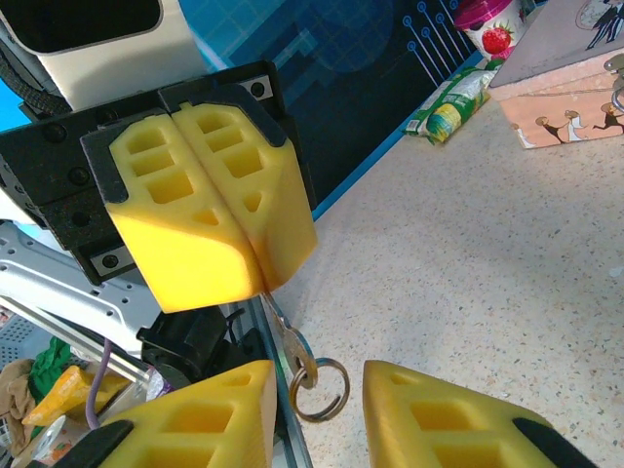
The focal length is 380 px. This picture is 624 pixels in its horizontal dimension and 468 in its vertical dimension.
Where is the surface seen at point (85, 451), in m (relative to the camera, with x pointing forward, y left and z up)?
(0.056, 0.034, -0.032)

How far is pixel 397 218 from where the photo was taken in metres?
0.513

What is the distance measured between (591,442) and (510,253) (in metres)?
0.167

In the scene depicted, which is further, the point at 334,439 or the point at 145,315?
the point at 145,315

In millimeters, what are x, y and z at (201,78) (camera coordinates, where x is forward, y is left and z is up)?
(130, 38, 54)

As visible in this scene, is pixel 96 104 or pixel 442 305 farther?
pixel 442 305

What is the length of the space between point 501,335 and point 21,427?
97.2 centimetres

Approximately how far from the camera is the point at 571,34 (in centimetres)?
36.0

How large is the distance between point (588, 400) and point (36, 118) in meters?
0.352

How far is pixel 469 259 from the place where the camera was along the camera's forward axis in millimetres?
376

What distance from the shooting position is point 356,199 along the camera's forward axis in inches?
25.30

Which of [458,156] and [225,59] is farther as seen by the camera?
[225,59]

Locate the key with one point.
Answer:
[292,336]

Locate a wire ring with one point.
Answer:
(320, 388)

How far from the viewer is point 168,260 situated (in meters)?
0.089

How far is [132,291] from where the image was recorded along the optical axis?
394 mm

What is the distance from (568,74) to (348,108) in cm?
43.3

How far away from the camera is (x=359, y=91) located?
717mm

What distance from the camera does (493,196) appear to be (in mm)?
413
